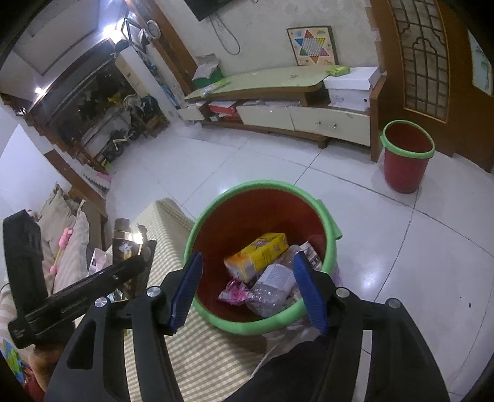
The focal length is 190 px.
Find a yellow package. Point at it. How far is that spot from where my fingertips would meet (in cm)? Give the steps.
Where the fingertips would meet: at (249, 259), depth: about 12.9 cm
Yellow package: at (249, 261), depth: about 36.1 cm
Ahead = object depth - fingertip depth = 36.1 - 12.9 = 23.2 cm
Right of the fingertips: about 0.2 cm
Down from the fingertips: about 6.9 cm
Total distance = sqrt(ahead^2 + right^2 + down^2) = sqrt(23.2^2 + 0.2^2 + 6.9^2) = 24.2 cm
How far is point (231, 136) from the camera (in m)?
1.558
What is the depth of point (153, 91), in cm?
235.1
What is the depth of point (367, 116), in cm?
66.5
